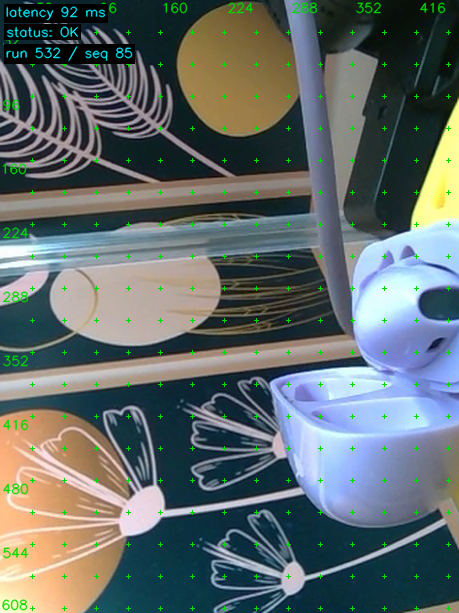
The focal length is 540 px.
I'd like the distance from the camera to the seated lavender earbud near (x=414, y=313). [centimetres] 6.1
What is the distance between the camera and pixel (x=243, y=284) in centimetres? 81.5
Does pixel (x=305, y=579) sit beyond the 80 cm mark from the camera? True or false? false
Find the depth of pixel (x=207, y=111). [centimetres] 75.7
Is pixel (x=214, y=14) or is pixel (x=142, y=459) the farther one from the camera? pixel (x=214, y=14)
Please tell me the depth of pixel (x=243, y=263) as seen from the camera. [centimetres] 85.6
